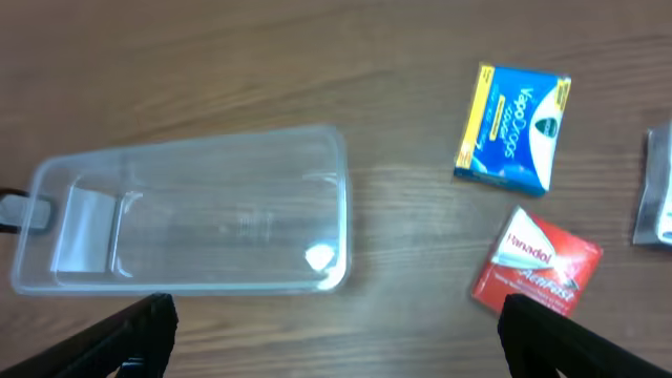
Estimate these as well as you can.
What is the depth value of pixel x=510, y=265 in cm? A rough figure will do.
29 cm
Camera-to-pixel x=448, y=289 range in cm? A rough figure will do.
32 cm
Can you tell if pixel x=554, y=77 is closer to the camera than pixel x=228, y=129?
Yes
pixel x=286, y=202 further than 20 cm from cam
Yes
So how far away from us is pixel x=513, y=79 in this picture in cm? A rough figure will do.
33 cm
Find the distance between pixel x=596, y=135 and the camera. Use cm. A rough figure will do.
32 cm
